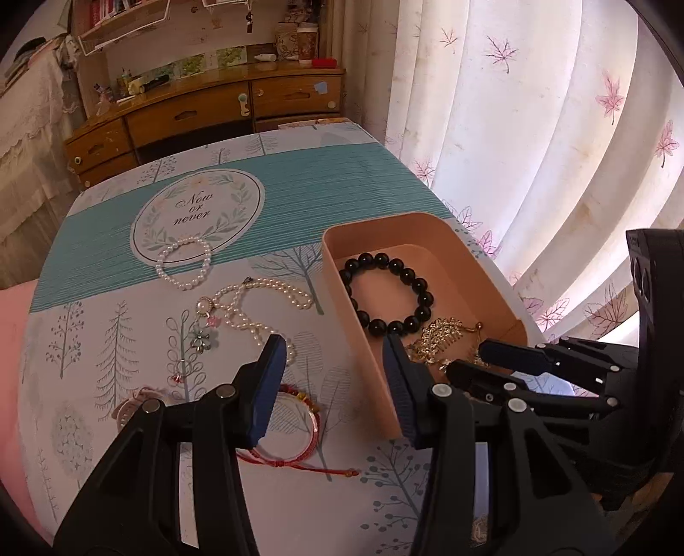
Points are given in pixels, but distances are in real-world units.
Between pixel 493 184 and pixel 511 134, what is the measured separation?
0.101 m

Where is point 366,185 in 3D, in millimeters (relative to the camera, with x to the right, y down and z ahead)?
(44, -116, 355)

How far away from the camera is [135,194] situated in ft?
1.117

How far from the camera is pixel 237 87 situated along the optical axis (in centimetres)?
70.4

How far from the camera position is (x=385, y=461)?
0.491 feet

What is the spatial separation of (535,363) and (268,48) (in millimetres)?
1523

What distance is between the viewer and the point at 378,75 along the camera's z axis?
665 millimetres

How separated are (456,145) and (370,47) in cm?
55.9

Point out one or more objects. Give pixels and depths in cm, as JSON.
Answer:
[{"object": "worktop", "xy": [299, 191], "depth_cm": 33.9}]

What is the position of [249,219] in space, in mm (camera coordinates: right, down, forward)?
(-103, -59, 301)

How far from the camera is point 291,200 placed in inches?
12.85

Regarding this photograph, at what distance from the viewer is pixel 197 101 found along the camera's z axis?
688 mm

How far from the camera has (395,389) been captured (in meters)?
0.093

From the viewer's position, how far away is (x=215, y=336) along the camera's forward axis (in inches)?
8.13

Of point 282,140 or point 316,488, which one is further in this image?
point 282,140

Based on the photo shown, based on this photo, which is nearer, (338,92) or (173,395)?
(173,395)

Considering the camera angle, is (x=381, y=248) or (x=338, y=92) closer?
(x=381, y=248)

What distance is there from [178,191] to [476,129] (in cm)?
50.0
